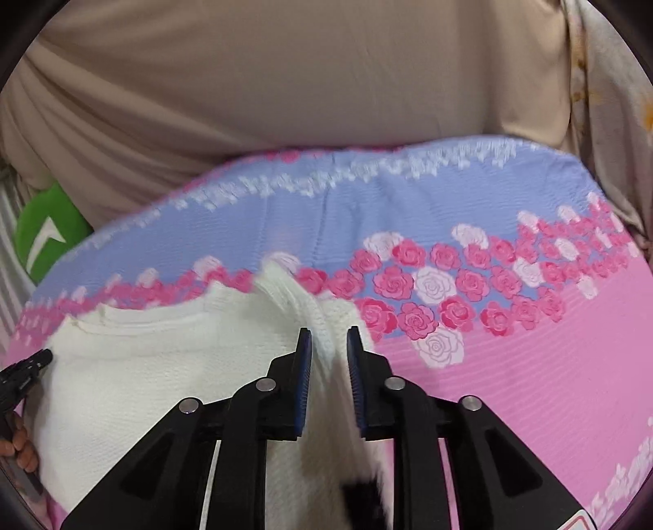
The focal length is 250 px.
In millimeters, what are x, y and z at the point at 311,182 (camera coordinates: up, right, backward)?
(126, -23, -332)

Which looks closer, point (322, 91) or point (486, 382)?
point (486, 382)

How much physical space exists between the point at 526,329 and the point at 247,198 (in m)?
0.354

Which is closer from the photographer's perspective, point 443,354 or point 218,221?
point 443,354

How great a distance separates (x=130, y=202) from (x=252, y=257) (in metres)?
0.501

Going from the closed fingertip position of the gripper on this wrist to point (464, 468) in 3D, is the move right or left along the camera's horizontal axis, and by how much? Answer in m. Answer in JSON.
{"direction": "right", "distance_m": 0.038}

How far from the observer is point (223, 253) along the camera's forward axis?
27.3 cm

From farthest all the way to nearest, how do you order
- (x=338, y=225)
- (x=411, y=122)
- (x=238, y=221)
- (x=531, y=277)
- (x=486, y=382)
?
(x=411, y=122)
(x=238, y=221)
(x=338, y=225)
(x=531, y=277)
(x=486, y=382)

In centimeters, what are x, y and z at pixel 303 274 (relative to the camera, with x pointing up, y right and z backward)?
(0.0, -2.3, -23.3)

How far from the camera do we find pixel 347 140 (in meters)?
0.387

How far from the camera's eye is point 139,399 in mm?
126

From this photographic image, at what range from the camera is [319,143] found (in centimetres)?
39.5

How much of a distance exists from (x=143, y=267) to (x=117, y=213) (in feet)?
1.252

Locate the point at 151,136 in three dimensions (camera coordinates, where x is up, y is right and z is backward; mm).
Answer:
(265, -339, -343)

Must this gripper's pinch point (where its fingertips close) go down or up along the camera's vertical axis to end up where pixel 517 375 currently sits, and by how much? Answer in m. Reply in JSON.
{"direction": "down", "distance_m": 0.035}

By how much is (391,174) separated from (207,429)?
0.322m

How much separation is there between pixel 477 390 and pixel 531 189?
29.6 cm

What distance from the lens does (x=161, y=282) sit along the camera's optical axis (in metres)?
0.262

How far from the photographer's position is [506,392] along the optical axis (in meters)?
0.128

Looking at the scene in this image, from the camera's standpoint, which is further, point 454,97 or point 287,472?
point 454,97

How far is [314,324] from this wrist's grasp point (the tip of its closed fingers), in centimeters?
1.8

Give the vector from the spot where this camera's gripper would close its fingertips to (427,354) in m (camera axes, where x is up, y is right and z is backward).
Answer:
(-0.018, 0.068, -0.031)

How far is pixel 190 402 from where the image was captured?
0.220 ft

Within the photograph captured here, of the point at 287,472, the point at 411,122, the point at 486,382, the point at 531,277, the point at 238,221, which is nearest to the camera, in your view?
the point at 287,472

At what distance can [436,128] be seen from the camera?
35.4cm

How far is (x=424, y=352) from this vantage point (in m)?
0.162

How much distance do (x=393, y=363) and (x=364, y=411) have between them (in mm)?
97
